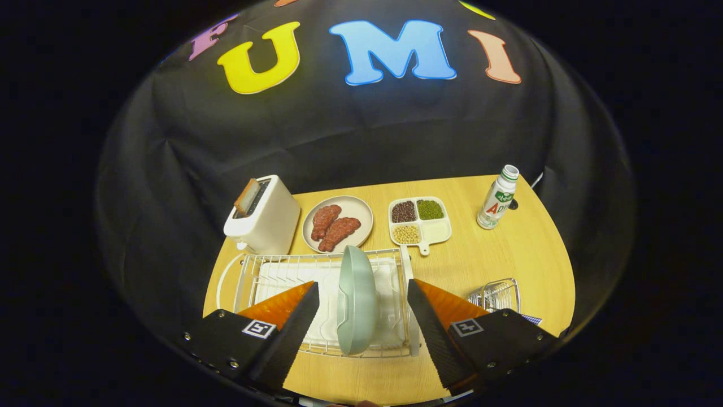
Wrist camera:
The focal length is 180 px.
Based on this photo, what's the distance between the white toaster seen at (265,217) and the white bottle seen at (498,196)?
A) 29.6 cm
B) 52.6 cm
B
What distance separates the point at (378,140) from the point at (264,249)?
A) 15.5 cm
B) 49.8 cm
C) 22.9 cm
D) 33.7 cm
B
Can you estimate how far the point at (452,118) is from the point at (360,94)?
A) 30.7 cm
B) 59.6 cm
A
